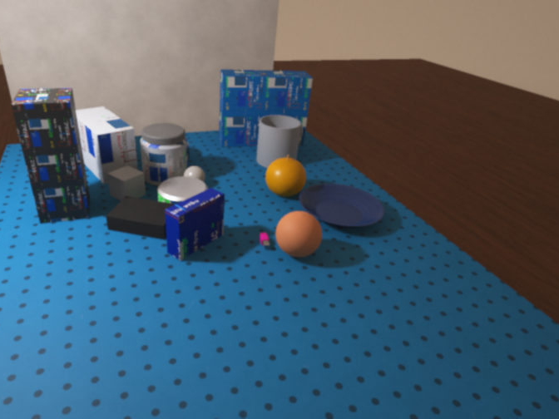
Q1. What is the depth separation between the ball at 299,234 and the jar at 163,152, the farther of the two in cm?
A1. 14.0

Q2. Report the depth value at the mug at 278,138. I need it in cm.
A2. 82.1

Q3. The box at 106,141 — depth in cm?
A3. 69.6

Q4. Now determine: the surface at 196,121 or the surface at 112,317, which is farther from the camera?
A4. surface at 196,121

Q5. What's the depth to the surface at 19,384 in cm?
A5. 37.6

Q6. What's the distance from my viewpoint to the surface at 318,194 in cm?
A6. 74.9

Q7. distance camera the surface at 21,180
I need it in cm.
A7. 71.1

